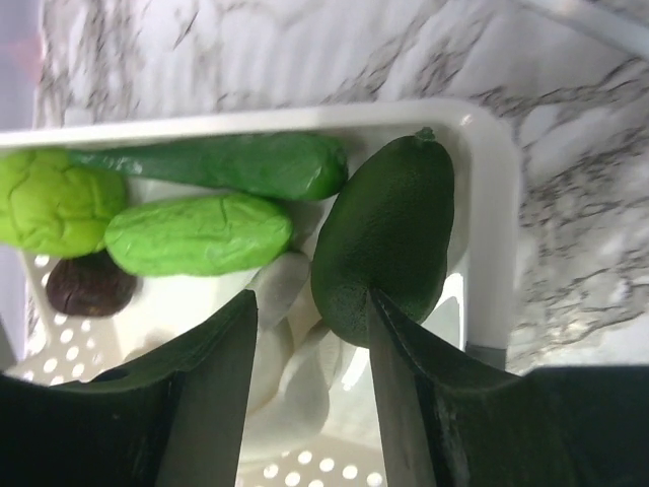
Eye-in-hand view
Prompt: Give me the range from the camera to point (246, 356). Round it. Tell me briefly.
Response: Point (246, 356) lies at roughly 0.13 m from the camera.

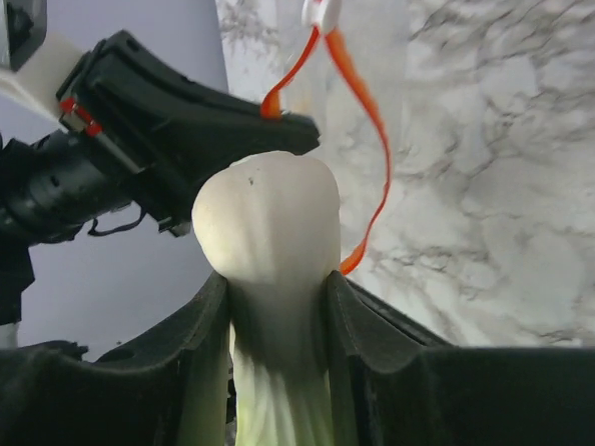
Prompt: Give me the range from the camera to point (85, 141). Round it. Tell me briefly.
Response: Point (85, 141) lies at roughly 0.19 m from the camera.

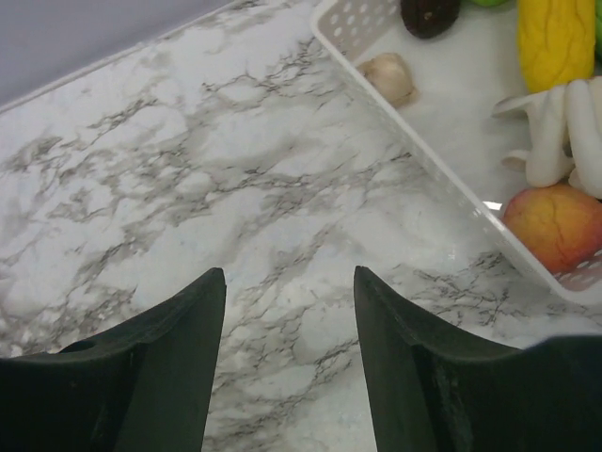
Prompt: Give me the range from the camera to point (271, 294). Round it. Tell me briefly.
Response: Point (271, 294) lies at roughly 0.37 m from the camera.

